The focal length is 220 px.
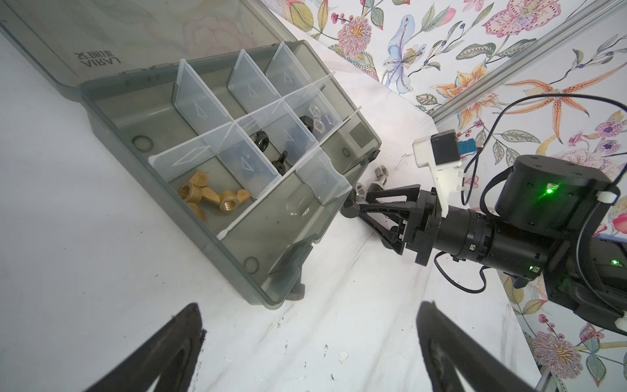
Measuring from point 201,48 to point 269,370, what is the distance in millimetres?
338

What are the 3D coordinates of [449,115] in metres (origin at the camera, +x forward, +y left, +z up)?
(0.796, -0.500, 0.251)

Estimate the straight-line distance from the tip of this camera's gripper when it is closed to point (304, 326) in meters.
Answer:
0.150

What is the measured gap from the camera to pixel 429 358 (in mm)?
85

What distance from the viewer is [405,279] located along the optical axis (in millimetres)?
345

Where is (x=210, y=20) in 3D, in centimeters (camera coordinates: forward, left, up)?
(30.3, 13.9, 21.8)

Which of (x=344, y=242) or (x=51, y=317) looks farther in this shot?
(x=344, y=242)

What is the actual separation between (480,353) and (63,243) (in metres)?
0.230

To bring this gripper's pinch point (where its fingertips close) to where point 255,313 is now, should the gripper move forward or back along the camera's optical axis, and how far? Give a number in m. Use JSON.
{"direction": "forward", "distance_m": 0.106}

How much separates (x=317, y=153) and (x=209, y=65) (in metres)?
0.139

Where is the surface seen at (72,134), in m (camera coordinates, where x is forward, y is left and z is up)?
(0.170, 0.185, 0.040)

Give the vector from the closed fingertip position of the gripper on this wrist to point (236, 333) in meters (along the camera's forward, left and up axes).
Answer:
(0.091, 0.062, -0.062)

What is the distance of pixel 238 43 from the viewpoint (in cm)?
32.0

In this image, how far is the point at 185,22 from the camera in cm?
27.5

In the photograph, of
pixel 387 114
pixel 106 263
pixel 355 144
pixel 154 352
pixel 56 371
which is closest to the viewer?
pixel 154 352

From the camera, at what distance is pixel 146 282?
16.4cm

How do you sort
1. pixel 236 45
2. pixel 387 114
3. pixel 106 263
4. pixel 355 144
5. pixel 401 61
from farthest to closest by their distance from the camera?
pixel 401 61
pixel 387 114
pixel 355 144
pixel 236 45
pixel 106 263

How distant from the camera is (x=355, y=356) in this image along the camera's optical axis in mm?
243

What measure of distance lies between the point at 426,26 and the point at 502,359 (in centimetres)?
70.9

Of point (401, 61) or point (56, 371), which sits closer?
point (56, 371)

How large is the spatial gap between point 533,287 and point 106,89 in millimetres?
911

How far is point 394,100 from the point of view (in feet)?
2.032

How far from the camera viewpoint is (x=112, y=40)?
0.209 metres

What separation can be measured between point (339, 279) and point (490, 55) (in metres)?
0.777

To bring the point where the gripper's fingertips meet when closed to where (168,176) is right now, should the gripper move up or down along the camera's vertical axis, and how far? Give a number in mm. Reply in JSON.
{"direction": "up", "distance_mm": 61}

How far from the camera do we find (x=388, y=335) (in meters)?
0.282

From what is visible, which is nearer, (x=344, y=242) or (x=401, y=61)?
(x=344, y=242)
